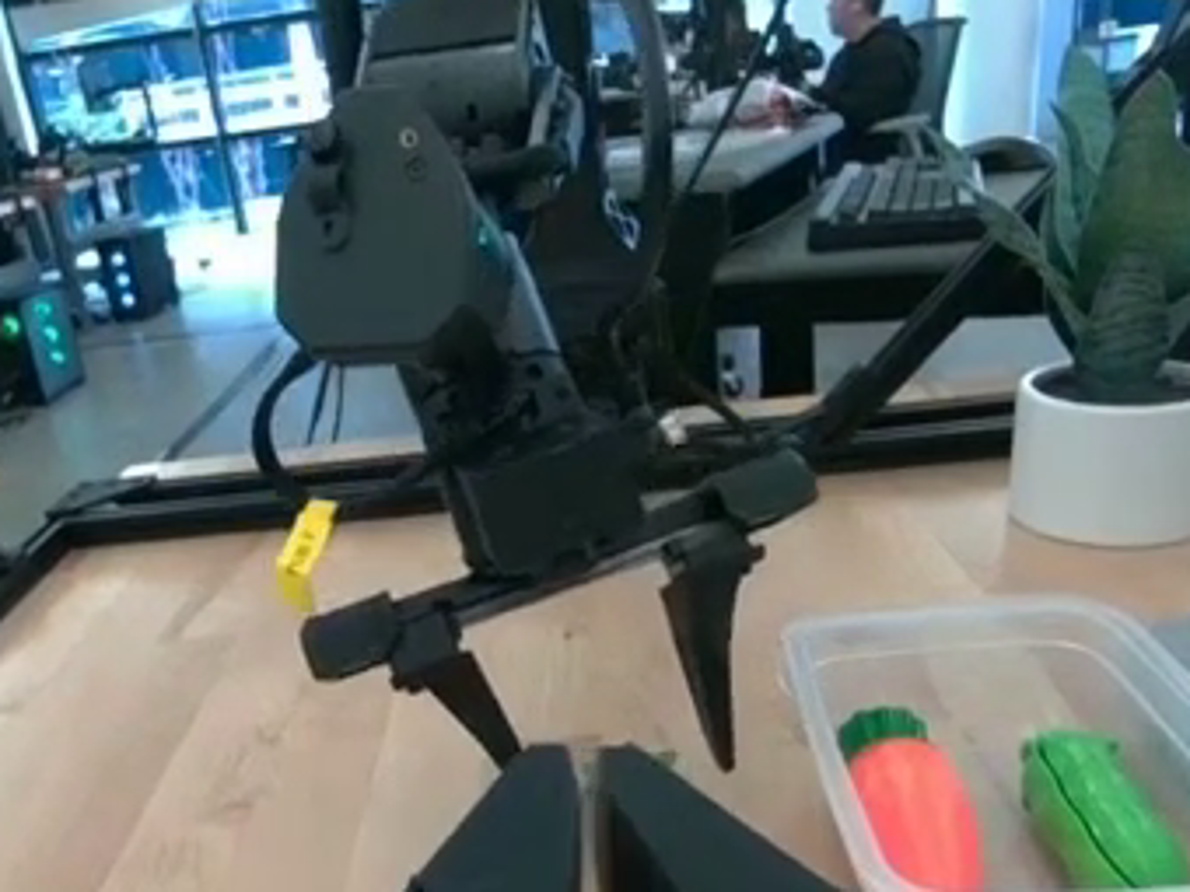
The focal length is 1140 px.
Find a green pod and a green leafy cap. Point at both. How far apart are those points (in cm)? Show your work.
Green pod: pixel (1097, 823), depth ≈ 33.6 cm
Green leafy cap: pixel (887, 722), depth ≈ 38.5 cm
Difference across the image ≈ 5.2 cm
Depth difference = 38.5 - 33.6 = 4.9 cm
Straight-line distance = √(difference across the image² + depth difference²) = √(5.2² + 4.9²) = 7.1 cm
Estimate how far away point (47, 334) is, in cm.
468.4
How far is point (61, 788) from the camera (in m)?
0.489
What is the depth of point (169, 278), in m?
5.085
